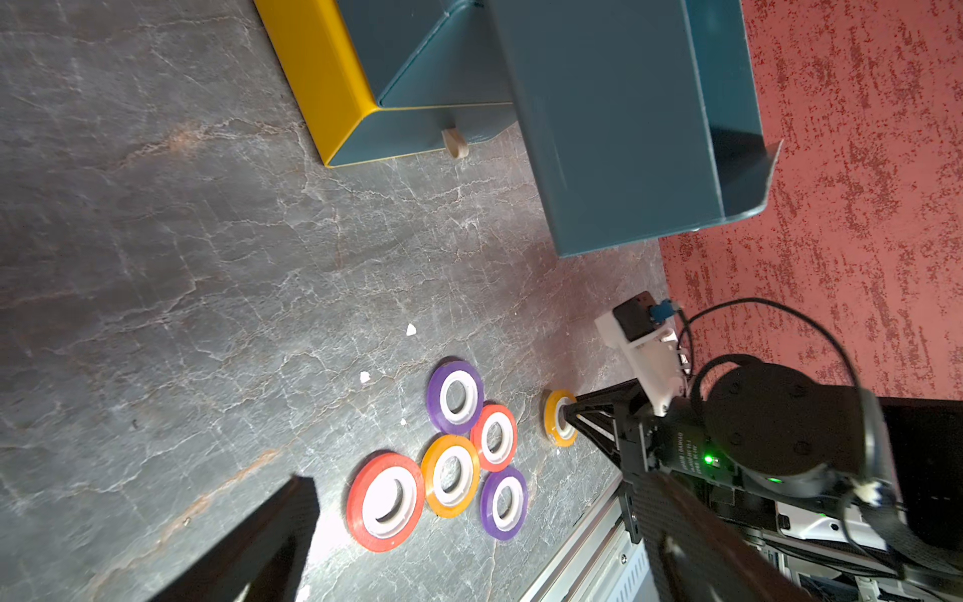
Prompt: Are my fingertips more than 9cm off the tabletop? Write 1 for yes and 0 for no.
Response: 1

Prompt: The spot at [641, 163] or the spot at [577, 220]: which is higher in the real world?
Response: The spot at [641, 163] is higher.

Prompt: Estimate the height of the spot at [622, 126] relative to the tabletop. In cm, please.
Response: It's 19.0cm up.

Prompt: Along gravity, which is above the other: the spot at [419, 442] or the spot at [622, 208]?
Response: It's the spot at [622, 208].

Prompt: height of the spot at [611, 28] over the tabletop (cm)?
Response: Its height is 19.4cm.

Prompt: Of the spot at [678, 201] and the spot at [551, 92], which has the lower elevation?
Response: The spot at [551, 92] is lower.

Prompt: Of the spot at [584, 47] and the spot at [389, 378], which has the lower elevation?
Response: It's the spot at [389, 378].

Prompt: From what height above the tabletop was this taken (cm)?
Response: The camera is at 22.8cm.

